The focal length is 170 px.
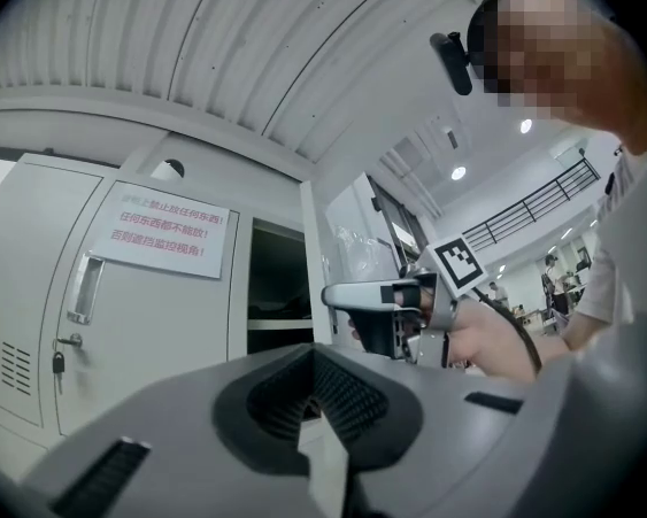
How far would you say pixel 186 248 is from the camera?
0.238 meters

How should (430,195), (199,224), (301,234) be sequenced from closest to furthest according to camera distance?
(199,224) < (301,234) < (430,195)

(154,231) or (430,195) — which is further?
(430,195)

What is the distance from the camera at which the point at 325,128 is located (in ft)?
3.686

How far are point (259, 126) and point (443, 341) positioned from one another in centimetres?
147.7

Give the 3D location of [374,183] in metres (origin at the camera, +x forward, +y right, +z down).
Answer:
(3.864, 1.206, -1.783)

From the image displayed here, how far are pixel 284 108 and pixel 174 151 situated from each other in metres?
0.761

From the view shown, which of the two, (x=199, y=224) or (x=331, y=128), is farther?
(x=331, y=128)

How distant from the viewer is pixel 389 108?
2.795 ft

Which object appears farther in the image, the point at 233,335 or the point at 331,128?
the point at 331,128

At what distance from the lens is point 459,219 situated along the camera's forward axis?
15.699 feet

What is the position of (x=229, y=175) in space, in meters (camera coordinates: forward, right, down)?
(0.924, -0.575, -0.527)

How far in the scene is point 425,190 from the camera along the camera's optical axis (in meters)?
4.528

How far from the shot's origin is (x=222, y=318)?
236 mm

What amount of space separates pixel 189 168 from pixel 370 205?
1.959m

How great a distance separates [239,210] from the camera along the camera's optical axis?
34.0 cm

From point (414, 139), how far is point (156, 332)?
5.006 meters

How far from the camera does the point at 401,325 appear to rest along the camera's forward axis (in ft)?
0.675

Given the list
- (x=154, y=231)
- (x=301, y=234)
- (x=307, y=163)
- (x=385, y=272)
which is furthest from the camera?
(x=307, y=163)

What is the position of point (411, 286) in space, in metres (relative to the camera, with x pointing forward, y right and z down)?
(0.173, 0.093, 0.029)

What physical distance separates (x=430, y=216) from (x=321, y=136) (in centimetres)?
559.6

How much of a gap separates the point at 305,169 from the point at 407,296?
4.400 ft

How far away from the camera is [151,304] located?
0.568 feet
